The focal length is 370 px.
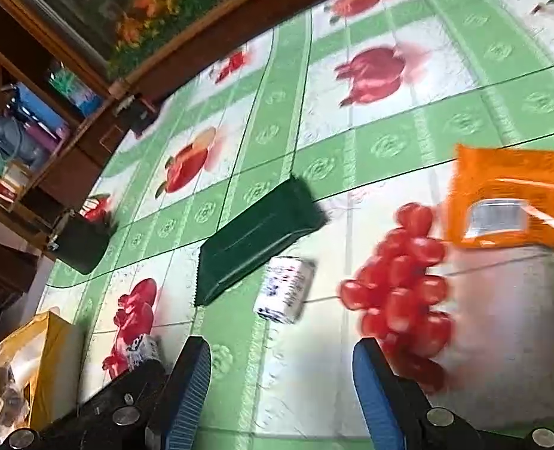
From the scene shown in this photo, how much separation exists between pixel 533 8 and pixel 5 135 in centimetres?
190.7

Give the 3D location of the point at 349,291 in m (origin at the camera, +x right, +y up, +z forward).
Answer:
(0.036, -0.032, 0.175)

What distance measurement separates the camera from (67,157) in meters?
1.38

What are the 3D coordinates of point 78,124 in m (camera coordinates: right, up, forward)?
(-0.868, 0.454, 1.406)

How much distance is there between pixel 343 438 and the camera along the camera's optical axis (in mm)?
133

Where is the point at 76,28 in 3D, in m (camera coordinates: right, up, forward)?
(-0.792, 0.796, 1.154)

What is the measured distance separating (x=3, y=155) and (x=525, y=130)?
2.04 meters

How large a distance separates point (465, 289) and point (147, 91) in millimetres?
1398

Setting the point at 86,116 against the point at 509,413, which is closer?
the point at 509,413

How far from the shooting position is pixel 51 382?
242 millimetres

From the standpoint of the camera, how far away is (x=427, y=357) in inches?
5.27

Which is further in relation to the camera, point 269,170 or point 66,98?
point 66,98

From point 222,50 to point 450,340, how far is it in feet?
4.05

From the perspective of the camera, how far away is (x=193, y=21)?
1103 mm

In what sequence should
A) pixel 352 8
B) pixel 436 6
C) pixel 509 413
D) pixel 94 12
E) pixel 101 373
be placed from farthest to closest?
pixel 94 12
pixel 352 8
pixel 436 6
pixel 101 373
pixel 509 413

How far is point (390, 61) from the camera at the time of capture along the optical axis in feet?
0.90

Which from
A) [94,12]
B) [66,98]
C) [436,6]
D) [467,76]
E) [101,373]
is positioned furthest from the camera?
[66,98]

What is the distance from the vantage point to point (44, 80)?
1277 millimetres

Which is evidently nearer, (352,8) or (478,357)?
(478,357)

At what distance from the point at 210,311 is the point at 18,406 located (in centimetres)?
24.3

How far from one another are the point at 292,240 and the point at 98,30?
142.0cm

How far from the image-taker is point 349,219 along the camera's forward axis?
20.2 centimetres

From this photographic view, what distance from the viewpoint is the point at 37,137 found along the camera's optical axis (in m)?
1.42
